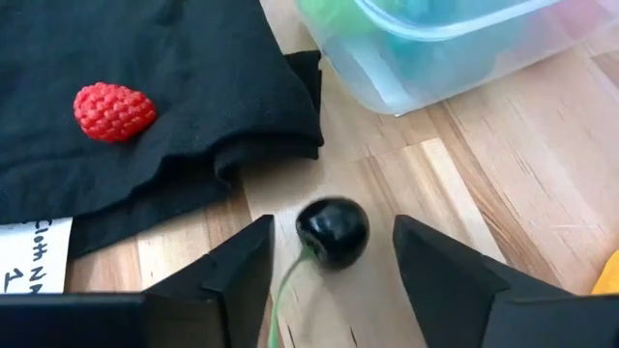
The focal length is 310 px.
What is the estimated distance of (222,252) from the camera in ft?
0.246

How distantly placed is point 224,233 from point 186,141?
0.127ft

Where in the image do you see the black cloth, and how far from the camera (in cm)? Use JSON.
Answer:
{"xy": [208, 87], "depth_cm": 12.1}

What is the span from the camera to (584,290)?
0.115m

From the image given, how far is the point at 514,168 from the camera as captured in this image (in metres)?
0.133

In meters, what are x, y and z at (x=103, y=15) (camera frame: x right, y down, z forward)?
(-0.103, -0.080, 0.154)

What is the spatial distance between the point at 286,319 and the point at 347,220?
41mm

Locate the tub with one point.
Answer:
(455, 48)

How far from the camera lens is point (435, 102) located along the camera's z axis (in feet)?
0.477

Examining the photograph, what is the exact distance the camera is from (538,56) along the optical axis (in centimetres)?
14.9

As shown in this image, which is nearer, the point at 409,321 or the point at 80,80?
the point at 409,321

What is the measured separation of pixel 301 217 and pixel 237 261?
0.046m

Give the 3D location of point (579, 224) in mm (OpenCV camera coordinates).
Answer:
(107, 19, 124)

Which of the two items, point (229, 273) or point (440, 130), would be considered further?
point (440, 130)

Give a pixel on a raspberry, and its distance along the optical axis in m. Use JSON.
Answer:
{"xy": [114, 110], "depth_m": 0.119}

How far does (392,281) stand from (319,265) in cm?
2.7

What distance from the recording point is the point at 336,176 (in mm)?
131

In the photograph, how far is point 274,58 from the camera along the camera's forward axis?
12.1 cm

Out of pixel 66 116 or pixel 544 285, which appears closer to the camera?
pixel 544 285

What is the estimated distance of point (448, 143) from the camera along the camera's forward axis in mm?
138
